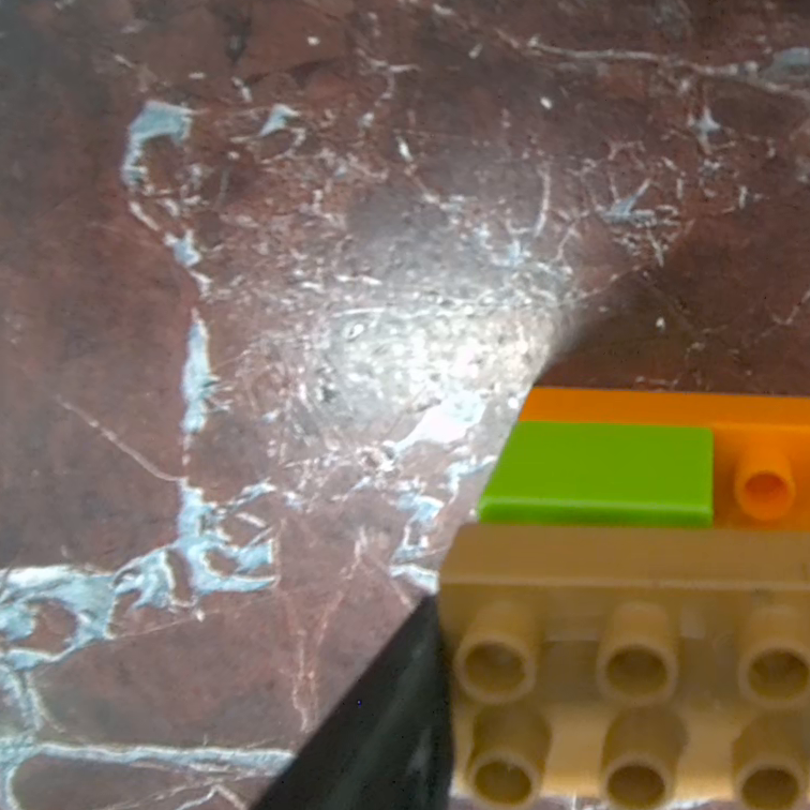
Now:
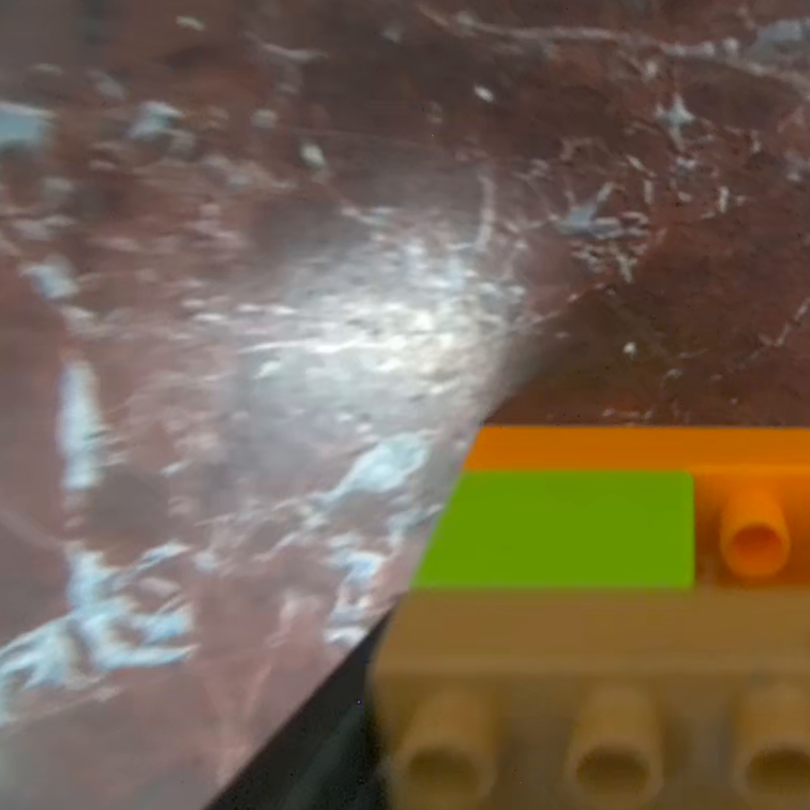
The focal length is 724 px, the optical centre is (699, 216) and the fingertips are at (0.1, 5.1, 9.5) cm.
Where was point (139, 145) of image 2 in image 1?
[267, 140]
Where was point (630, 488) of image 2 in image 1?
[658, 440]
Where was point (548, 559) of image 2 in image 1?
[587, 492]
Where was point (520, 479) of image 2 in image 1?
[564, 430]
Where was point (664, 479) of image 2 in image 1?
[687, 433]
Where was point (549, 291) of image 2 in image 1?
[593, 271]
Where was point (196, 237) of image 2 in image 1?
[305, 217]
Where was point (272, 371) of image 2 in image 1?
[359, 333]
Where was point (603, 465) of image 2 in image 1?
[635, 421]
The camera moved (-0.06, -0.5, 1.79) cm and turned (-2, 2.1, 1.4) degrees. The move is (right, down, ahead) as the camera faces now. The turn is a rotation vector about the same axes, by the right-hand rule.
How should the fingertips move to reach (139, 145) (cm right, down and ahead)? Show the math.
Same point in image 1: (267, 140)
Lens distortion: small
With the camera's turn undone = (267, 140) rotated by (2, -2.1, -1.4) degrees = (226, 124)
Parallax in x = 226 - 139 = 87 px
Pixels from centre = 226 - 699 = -473 px
Depth = (focal length × move right - pixels from centre × move ahead) / parallax = (724 × (-0.06) - (-473) × 1.79) / 87 = (-43.44 - (-846.67)) / 87 = 803.23 / 87 = 9.2 cm
Right of the camera = (x - centre x) × depth / focal length = (139 - 699) × 9.2 / 724 = -7.1 cm
Down from the camera = (y - centre y) × depth / focal length = (145 - 216) × 9.2 / 724 = -0.9 cm
From the fingertips = (right, down, depth) - fingertips = (-7.1, -0.9, 9.2) - (0.1, 5.1, 9.5) = (-7.2, -6.0, -0.3) cm
Between the fingers? no
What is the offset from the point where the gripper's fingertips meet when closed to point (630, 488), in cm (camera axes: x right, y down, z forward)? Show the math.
Same point in image 1: (658, 440)
Lens distortion: small
With the camera's turn undone = (658, 440) rotated by (2, -2.1, -1.4) degrees = (637, 414)
Parallax in y = 414 - 488 = -74 px
Pixels from centre = 414 - 216 = 198 px
Depth = (focal length × move down - pixels from centre × move ahead) / parallax = (724 × (-0.5) - 198 × 1.79) / (-74) = (-362 - 354.42) / (-74) = -716.42 / (-74) = 9.7 cm
Right of the camera ≈ -0.9 cm
Down from the camera ≈ 3.4 cm
From the fingertips = (right, down, depth) - fingertips = (-0.9, 3.4, 9.7) - (0.1, 5.1, 9.5) = (-1.0, -1.7, 0.2) cm
Between the fingers? maybe
